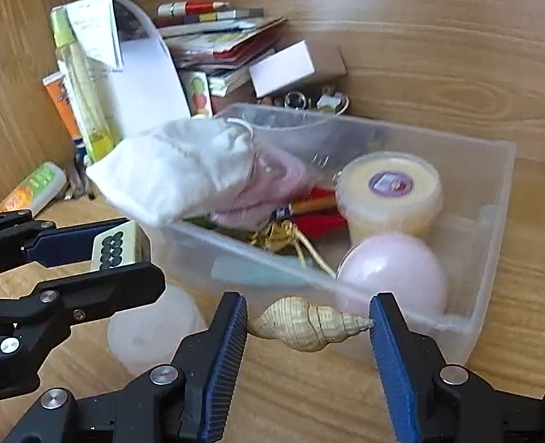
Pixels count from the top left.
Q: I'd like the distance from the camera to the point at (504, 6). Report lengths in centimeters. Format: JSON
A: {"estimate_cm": 25.0}
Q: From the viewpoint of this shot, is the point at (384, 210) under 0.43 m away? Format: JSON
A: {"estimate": true}
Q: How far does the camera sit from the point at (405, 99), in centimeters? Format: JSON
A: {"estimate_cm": 36.4}
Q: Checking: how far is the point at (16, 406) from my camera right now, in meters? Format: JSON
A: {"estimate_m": 0.208}
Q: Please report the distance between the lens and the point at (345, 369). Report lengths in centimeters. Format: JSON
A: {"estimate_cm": 20.8}
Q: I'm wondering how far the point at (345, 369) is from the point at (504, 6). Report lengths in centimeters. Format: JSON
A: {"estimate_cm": 33.0}
